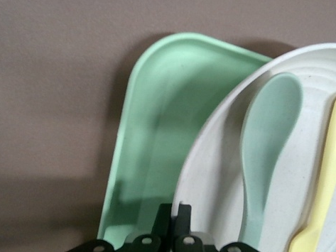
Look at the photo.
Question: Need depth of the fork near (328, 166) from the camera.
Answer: 6.9 in

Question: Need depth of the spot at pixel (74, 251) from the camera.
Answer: 4.5 in

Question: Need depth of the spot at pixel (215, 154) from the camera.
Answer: 5.9 in

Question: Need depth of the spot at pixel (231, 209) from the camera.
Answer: 6.5 in

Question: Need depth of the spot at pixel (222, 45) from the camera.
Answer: 5.9 in

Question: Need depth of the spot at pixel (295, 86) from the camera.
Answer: 5.6 in

